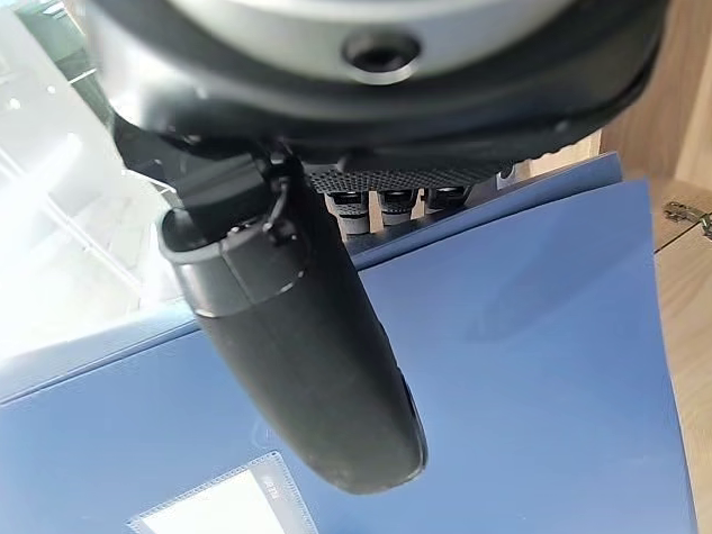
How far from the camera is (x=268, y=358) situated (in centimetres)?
6.8

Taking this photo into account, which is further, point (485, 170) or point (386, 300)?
point (386, 300)

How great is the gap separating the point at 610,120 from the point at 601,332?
0.319ft

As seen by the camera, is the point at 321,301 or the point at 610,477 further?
the point at 610,477

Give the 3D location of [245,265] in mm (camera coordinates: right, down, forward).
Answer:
(-19, 0, 60)

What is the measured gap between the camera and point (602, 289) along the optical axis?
0.124 m

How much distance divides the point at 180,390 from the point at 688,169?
864 mm

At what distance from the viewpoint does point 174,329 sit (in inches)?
4.38

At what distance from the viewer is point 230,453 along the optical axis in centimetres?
12.9

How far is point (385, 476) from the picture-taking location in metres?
0.085

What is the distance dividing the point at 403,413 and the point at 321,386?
0.025 m

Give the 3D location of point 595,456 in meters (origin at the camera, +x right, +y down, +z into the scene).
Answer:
(0.105, 0.083, 0.147)

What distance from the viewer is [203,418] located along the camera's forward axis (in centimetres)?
12.4

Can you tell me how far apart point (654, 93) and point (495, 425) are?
0.759m

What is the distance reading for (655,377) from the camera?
13.6 centimetres

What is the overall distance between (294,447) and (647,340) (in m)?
0.137

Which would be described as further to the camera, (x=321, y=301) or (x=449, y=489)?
(x=449, y=489)

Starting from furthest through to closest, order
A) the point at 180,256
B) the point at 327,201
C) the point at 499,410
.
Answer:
the point at 499,410, the point at 327,201, the point at 180,256

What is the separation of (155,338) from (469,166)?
4.25 inches

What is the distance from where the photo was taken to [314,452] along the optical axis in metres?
0.079

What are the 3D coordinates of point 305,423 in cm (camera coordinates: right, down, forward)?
(-1.1, 3.5, 7.5)

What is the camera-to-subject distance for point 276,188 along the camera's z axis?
0.199 feet

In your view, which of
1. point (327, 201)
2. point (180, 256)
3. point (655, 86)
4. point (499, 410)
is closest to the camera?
point (180, 256)
